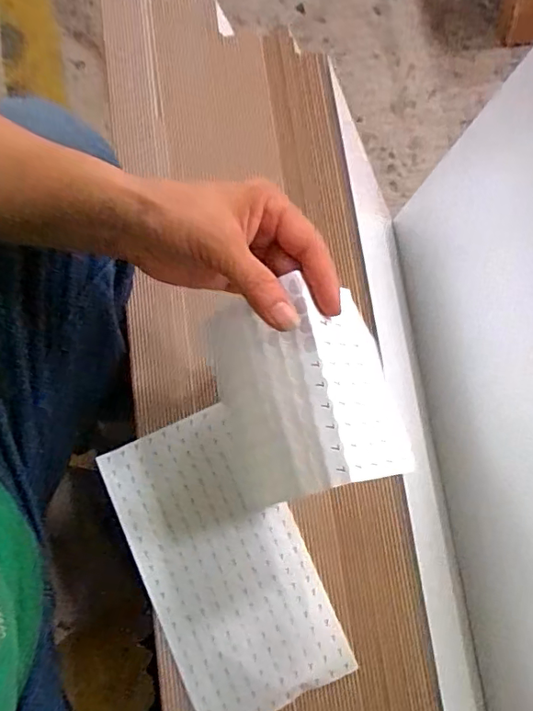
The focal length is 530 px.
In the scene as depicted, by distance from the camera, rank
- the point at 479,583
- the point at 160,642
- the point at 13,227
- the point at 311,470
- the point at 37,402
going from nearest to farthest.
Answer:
the point at 311,470 < the point at 13,227 < the point at 160,642 < the point at 37,402 < the point at 479,583

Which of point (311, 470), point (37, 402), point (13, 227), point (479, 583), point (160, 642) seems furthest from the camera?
point (479, 583)

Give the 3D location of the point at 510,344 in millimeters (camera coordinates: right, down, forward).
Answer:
(347, -12, 726)

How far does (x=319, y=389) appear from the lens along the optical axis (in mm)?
289

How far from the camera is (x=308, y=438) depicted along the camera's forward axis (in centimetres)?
28.7

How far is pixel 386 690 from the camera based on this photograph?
0.36 meters

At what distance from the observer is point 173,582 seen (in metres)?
0.41

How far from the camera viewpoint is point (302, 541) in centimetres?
39.8

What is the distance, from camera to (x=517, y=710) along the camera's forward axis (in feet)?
1.93

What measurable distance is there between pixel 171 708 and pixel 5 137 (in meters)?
0.40

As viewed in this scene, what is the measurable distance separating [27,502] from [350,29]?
91.8 cm

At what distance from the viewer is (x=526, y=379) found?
2.340 feet

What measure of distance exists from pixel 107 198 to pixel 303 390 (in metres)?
0.15

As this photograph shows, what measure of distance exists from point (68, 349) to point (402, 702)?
1.214ft

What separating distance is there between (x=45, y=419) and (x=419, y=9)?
93.8cm

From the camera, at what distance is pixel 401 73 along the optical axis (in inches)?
36.38

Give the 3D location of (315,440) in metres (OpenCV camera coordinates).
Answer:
(0.028, 0.047, 0.284)

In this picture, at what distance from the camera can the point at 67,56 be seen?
1035 mm

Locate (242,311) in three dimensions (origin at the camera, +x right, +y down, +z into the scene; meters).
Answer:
(-0.013, -0.024, 0.330)

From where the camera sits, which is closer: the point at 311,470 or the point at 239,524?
the point at 311,470

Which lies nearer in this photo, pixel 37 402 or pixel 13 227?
pixel 13 227

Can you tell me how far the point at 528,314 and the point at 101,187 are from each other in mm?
578

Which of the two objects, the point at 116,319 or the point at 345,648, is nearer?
the point at 345,648
